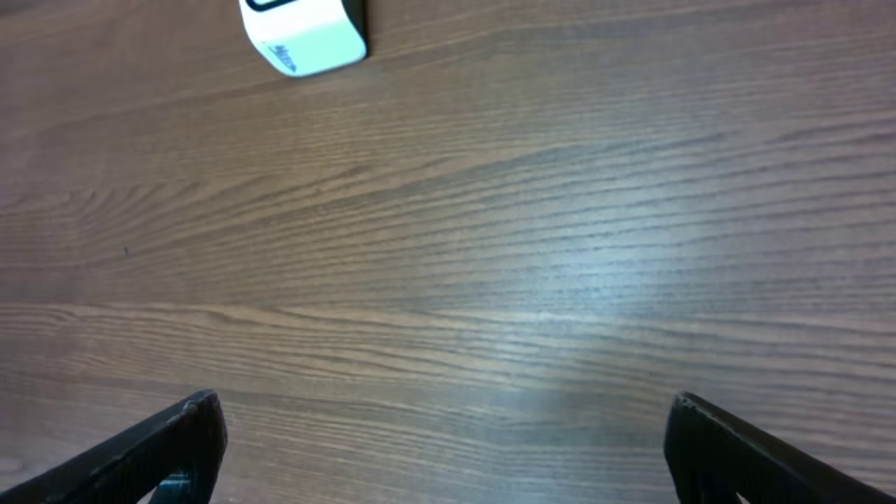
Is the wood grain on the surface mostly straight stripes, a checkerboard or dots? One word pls Stripes
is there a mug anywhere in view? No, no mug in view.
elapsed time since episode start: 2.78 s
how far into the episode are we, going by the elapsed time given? 2.78 s in
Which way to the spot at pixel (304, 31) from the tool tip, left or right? To line up with the spot at pixel (304, 31), the gripper must shift left.
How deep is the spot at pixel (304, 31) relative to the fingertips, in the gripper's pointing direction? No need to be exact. Ignoring sideways offset, the spot at pixel (304, 31) is ahead of the fingertips along the approach axis by 0.33 m.
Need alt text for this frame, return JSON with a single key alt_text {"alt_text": "Wrist camera view of a brown wood-grain surface with dark gripper tips at the bottom corners and a white object partly cut off at the top edge"}
